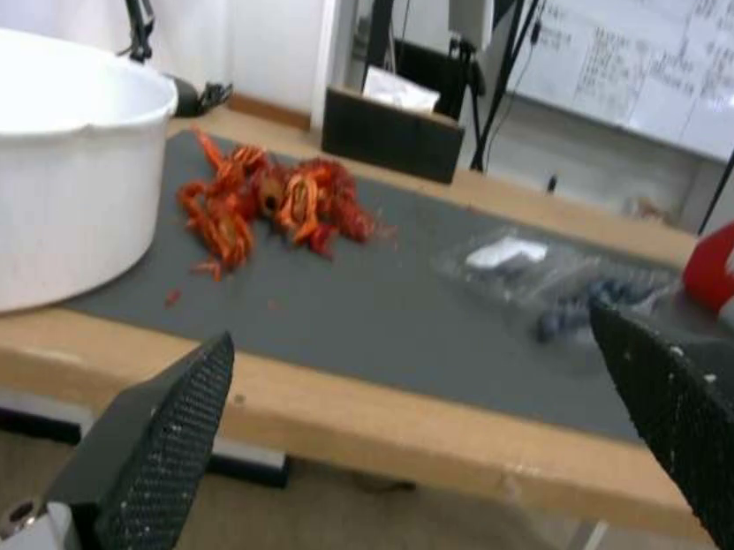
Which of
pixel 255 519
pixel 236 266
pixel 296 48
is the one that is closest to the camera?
pixel 236 266

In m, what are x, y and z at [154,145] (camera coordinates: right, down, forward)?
(-0.143, -0.066, 0.293)

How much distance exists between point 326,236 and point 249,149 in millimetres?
151

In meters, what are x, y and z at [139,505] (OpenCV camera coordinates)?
(-0.041, 0.031, 0.077)

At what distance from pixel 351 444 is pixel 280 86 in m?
0.652

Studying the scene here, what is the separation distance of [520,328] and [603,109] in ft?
8.764

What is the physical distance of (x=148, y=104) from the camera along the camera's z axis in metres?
0.363

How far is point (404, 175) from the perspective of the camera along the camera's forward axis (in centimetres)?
72.4

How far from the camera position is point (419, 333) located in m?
0.354

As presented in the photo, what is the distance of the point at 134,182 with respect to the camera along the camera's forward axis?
11.27 inches

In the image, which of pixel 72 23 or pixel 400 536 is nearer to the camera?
pixel 72 23

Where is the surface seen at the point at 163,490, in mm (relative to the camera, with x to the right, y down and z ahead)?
(-40, 32, 85)

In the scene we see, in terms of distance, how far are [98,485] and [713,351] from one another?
114mm

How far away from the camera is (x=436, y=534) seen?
116.5 cm

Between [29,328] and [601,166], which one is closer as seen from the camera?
[29,328]

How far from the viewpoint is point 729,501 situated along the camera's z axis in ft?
0.229

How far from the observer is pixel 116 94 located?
38.0 centimetres

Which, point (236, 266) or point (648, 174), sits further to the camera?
point (648, 174)

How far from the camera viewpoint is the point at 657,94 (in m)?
2.576

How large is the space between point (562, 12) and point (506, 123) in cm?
61.1

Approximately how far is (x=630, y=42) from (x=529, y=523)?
7.338 feet

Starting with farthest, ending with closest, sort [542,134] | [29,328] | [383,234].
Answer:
[542,134] → [383,234] → [29,328]

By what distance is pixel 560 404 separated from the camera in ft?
1.054
